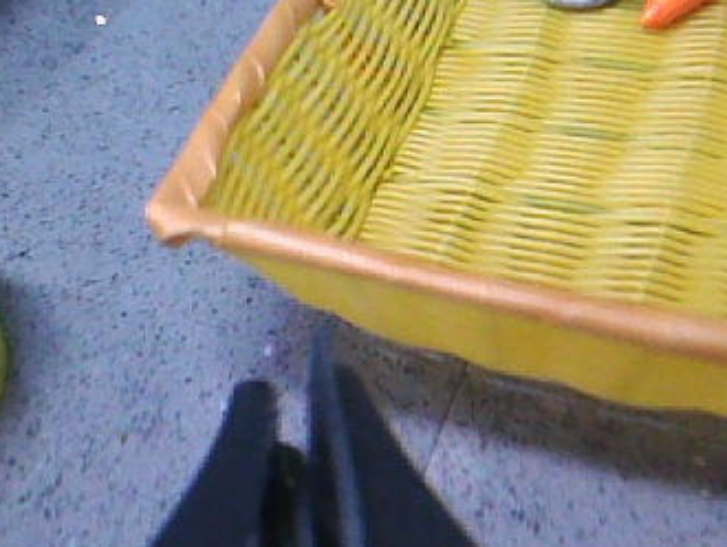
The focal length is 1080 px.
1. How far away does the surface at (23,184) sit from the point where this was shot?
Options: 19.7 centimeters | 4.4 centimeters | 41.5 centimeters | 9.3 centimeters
41.5 centimeters
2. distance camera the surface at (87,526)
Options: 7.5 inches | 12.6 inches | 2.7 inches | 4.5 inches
12.6 inches
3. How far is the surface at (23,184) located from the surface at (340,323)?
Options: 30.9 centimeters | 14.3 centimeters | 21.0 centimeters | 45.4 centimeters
14.3 centimeters
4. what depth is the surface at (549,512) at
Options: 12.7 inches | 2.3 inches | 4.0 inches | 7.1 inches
12.7 inches
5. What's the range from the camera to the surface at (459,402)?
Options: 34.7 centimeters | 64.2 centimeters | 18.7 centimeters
34.7 centimeters
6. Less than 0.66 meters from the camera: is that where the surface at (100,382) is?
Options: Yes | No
Yes
